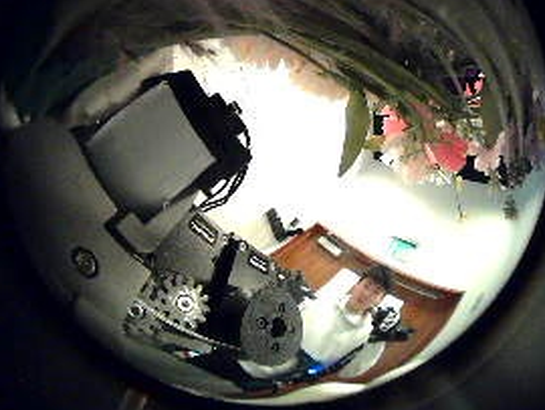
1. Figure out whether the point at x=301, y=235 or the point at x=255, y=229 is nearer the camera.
The point at x=255, y=229 is the nearer one.
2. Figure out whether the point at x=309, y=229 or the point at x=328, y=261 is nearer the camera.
The point at x=328, y=261 is the nearer one.
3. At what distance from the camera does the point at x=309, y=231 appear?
It's 1.8 m away.
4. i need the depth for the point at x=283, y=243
The camera is 1.8 m from the point at x=283, y=243.
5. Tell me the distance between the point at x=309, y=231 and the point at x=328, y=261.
About 0.4 m.
